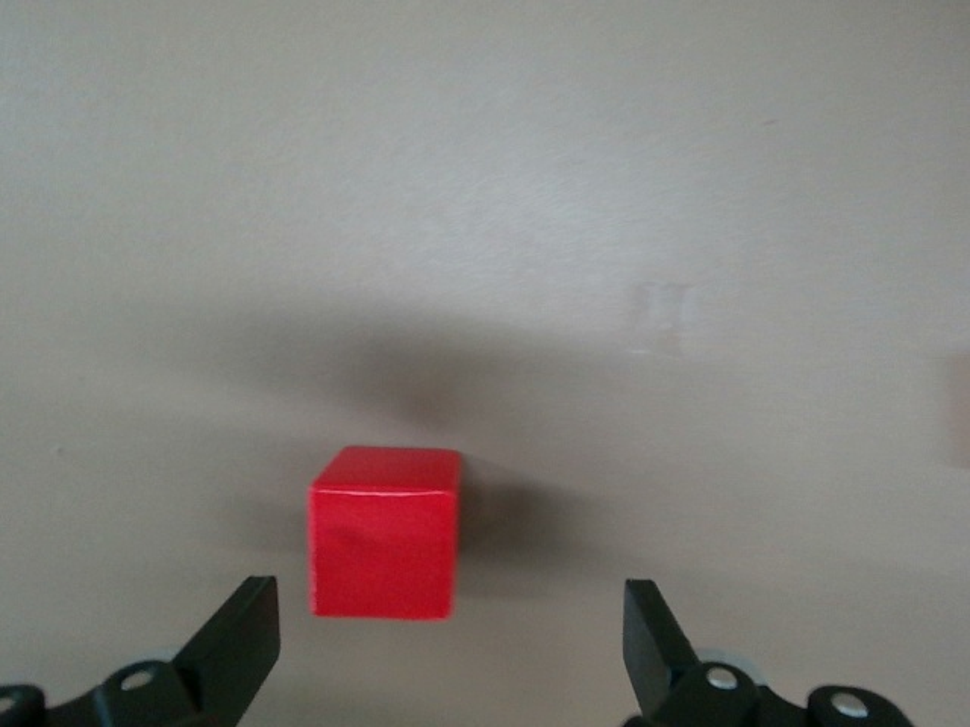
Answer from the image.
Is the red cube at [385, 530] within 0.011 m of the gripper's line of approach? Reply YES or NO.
NO
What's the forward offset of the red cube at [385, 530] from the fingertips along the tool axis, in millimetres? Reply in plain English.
To be level with the red cube at [385, 530], the gripper must still advance 17 mm.
